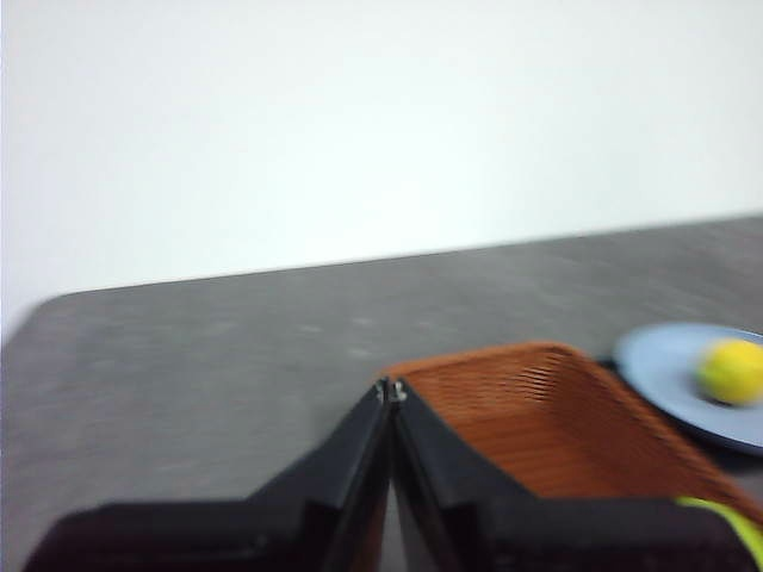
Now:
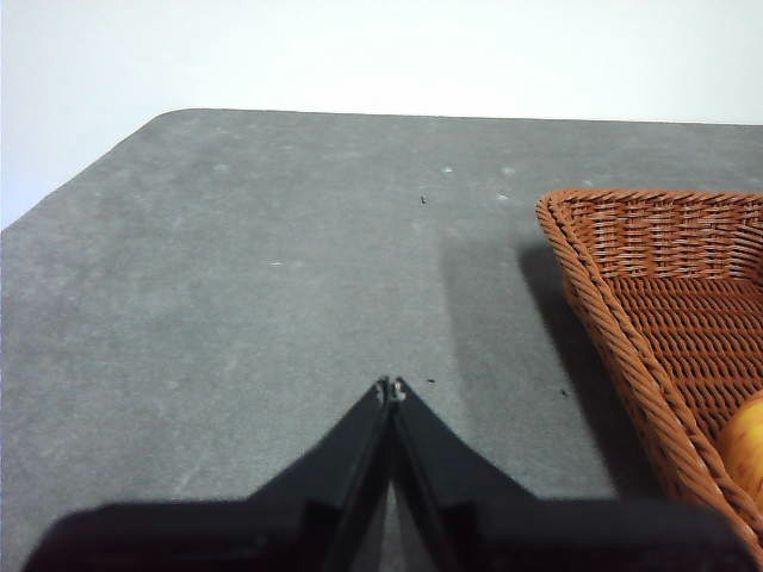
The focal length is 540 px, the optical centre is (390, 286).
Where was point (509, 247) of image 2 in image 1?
hidden
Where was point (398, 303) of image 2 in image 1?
hidden
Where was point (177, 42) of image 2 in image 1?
[43, 241]
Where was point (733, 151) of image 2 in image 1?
[537, 272]
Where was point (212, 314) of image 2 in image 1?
hidden
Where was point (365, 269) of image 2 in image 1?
[246, 457]
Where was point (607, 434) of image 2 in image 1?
out of view
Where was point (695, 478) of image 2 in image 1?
out of view
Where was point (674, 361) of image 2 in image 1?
hidden
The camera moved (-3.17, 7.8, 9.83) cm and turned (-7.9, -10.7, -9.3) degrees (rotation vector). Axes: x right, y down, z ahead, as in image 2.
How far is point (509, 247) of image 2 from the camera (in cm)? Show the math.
In image 1: hidden, so can't triangulate
Depth ≈ 43.1 cm
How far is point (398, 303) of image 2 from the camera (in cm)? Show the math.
In image 1: hidden, so can't triangulate
Depth ≈ 36.4 cm
